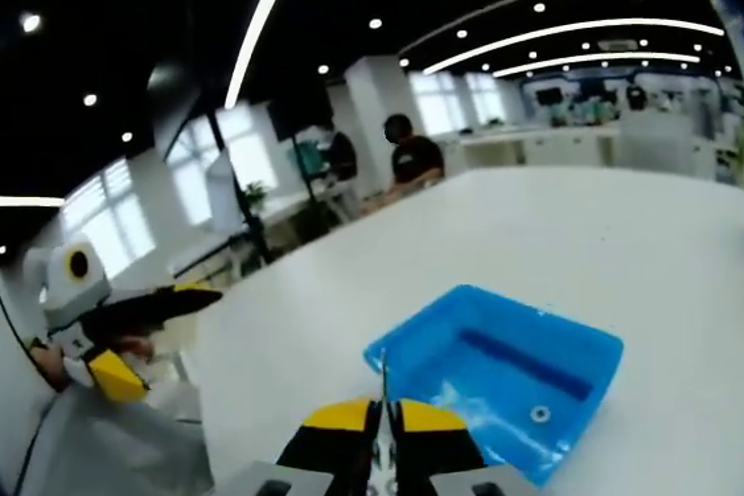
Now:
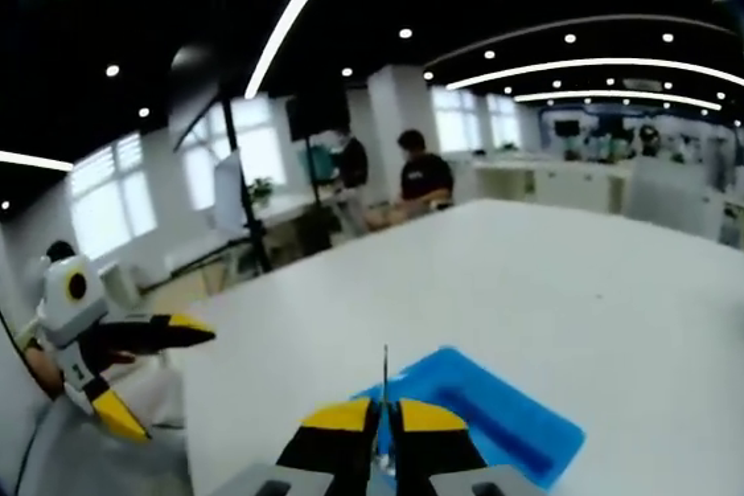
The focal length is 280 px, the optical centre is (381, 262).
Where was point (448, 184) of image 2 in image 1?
[439, 164]
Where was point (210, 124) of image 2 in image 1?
[195, 138]
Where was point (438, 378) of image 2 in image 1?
[457, 319]
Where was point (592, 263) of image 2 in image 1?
[592, 208]
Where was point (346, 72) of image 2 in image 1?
[323, 69]
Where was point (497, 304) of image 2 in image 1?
[505, 253]
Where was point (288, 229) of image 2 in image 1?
[287, 228]
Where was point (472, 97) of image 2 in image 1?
[451, 78]
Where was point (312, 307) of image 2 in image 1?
[319, 285]
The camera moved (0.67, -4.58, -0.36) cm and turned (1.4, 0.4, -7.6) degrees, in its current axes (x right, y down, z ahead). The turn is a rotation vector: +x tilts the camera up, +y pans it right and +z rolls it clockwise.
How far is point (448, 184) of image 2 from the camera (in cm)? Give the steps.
In image 1: (439, 164)
Lens distortion: small
Without the rotation = (439, 164) rotated by (-1.4, -0.4, 7.6) degrees = (448, 180)
Disparity in y = 180 − 184 = -4 px, too small to triangulate
Estimated depth ≈ 215.1 cm
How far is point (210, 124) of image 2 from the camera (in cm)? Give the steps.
In image 1: (195, 138)
Lens distortion: too large to triangulate
Estimated depth ≈ 306.5 cm
